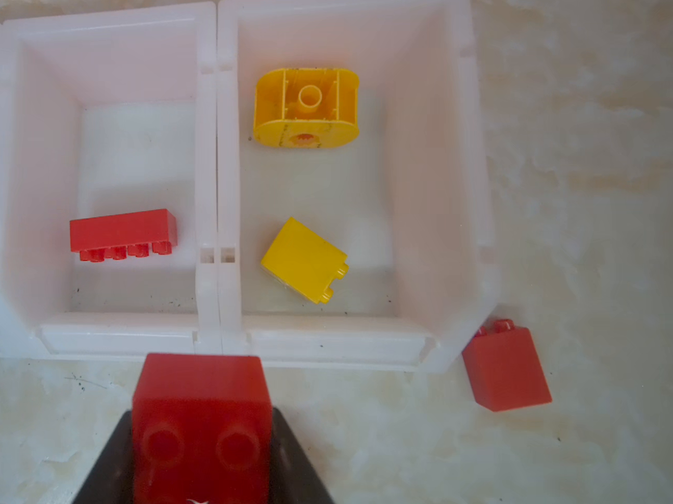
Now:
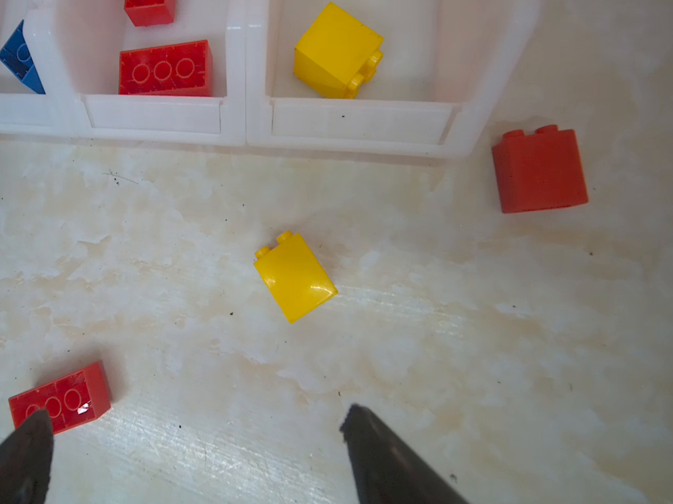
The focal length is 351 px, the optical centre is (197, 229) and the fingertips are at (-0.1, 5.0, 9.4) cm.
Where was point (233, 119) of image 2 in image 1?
[209, 349]
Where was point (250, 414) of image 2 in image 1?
out of view
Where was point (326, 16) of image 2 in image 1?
[289, 232]
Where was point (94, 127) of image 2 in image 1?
[53, 353]
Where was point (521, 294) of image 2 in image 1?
[505, 486]
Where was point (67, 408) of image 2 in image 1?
out of view
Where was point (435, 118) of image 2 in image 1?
[411, 347]
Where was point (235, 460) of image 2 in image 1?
out of view
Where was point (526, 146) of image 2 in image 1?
[490, 347]
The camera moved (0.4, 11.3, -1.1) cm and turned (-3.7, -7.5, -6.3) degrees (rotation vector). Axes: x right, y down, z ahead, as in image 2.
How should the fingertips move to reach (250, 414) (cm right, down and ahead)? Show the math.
In image 1: out of view, so can't triangulate
Depth ≈ 22.9 cm
Right of the camera ≈ 3.5 cm
Down from the camera ≈ 11.4 cm
From the fingertips = (right, down, depth) - fingertips = (3.5, 11.4, 22.9) - (-0.1, 5.0, 9.4) = (3.6, 6.4, 13.5) cm
If I closed now, would that point be between the fingertips? no
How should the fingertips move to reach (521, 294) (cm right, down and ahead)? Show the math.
In image 1: (505, 486)
Lens distortion: small
Corrected for the turn = (505, 486) rotated by (3.7, 7.5, 6.3) degrees = (545, 519)
Disparity in y = 519 - 294 = 225 px
Pixels from centre = 519 - 229 = 290 px
Depth = (focal length * move down - pixels from centre * move ahead) / disparity = (351 * 11.3 - 290 * (-1.1)) / 225 = (3966.3 - (-319)) / 225 = 4285.3 / 225 = 19.0 cm
Right of the camera ≈ 17.6 cm
Down from the camera ≈ 3.4 cm
From the fingertips = (right, down, depth) - fingertips = (17.6, 3.4, 19.0) - (-0.1, 5.0, 9.4) = (17.7, -1.6, 9.6) cm
If I closed now, would that point be between the fingertips? no
